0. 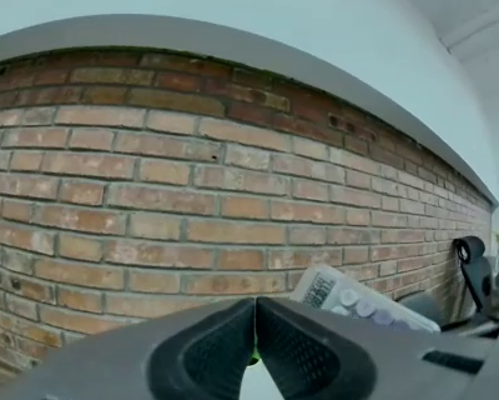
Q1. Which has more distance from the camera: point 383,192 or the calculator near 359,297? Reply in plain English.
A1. Comparing the calculator near 359,297 with point 383,192, the object at greater depth is point 383,192.

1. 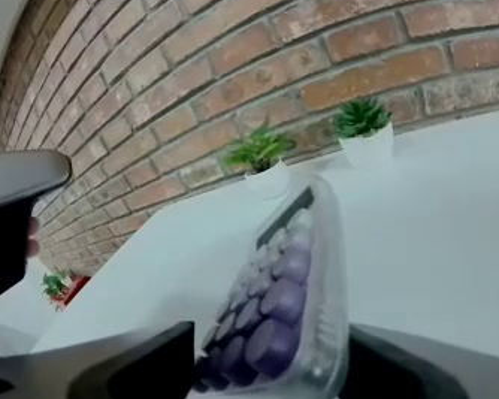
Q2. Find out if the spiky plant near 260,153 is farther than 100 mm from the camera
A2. yes

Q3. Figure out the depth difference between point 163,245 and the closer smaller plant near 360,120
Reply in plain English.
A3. Point 163,245 is farther from the camera than the smaller plant near 360,120 by 121 mm.

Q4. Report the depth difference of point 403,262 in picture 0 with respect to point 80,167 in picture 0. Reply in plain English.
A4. Point 403,262 in picture 0 is farther from the camera than point 80,167 in picture 0 by 257 mm.

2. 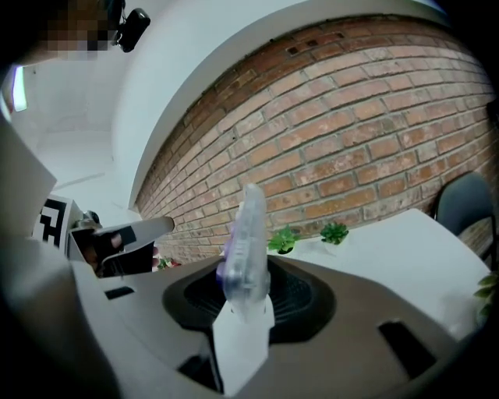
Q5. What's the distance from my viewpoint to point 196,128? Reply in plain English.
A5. The distance from the camera to point 196,128 is 460 mm.

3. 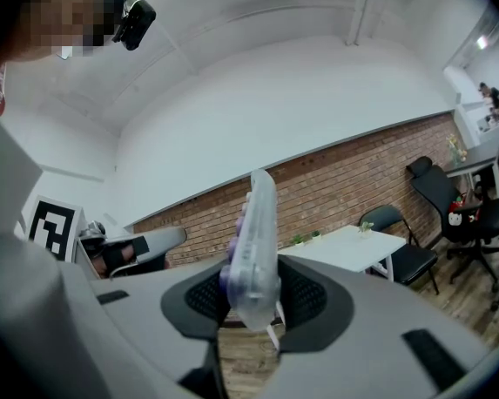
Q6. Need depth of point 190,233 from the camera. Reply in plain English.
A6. From the lens, point 190,233 is about 1250 mm away.

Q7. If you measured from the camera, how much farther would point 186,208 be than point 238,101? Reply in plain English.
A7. Behind point 238,101, at a greater camera distance, sits point 186,208, by 226 mm.

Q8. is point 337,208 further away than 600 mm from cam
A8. yes

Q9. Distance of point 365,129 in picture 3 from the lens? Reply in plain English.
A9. Relative to the camera, point 365,129 in picture 3 sits at a depth of 769 mm.

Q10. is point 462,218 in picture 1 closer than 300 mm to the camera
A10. yes

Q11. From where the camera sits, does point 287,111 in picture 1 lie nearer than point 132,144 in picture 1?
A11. yes

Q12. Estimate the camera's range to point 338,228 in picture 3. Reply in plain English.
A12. The depth of point 338,228 in picture 3 is 916 mm.

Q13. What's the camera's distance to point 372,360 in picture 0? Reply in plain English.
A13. Point 372,360 in picture 0 appears at a camera distance of 40 mm.

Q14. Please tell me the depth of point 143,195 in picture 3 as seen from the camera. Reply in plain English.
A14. The camera is separated from point 143,195 in picture 3 by 1277 mm.

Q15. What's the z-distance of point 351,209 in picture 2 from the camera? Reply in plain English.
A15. Measured from the camera, point 351,209 in picture 2 is 287 mm away.

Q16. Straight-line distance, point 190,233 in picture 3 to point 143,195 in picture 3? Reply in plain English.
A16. The segment joining point 190,233 in picture 3 and point 143,195 in picture 3 has a length of 706 mm.

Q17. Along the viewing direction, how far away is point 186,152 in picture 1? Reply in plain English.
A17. From where the picture was taken, point 186,152 in picture 1 is about 452 mm away.

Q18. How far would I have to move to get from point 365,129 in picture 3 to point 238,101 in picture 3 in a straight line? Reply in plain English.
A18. The direct distance between point 365,129 in picture 3 and point 238,101 in picture 3 works out to 1161 mm.

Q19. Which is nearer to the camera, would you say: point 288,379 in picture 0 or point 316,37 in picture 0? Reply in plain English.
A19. Weighing point 288,379 in picture 0 against point 316,37 in picture 0 for camera distance, the nearer is point 288,379 in picture 0.

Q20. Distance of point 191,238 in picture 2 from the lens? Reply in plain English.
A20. The estimated depth of point 191,238 in picture 2 from the camera is 736 mm.

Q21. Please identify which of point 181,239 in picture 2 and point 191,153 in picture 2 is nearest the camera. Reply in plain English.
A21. Of point 181,239 in picture 2 and point 191,153 in picture 2, the shallower in depth is point 191,153 in picture 2.

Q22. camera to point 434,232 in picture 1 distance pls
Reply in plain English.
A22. Seen from the camera, point 434,232 in picture 1 lies at a depth of 135 mm.

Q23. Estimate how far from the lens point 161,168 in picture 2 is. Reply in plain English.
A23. Looking through the camera, point 161,168 in picture 2 is about 689 mm away.

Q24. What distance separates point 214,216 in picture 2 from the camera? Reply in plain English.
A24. The depth of point 214,216 in picture 2 is 559 mm.

